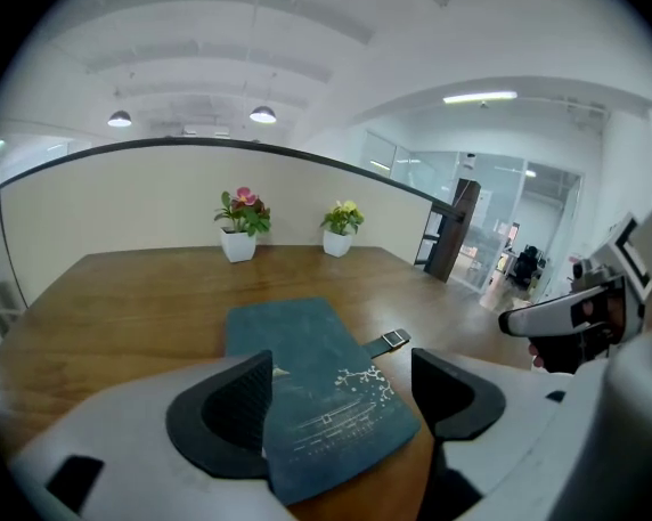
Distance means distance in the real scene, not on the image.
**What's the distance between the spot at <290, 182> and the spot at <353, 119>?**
Roughly 2875 mm.

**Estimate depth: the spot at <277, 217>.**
Roughly 473 mm.

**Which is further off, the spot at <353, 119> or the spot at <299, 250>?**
The spot at <353, 119>.

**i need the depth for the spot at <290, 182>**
Roughly 451 mm.

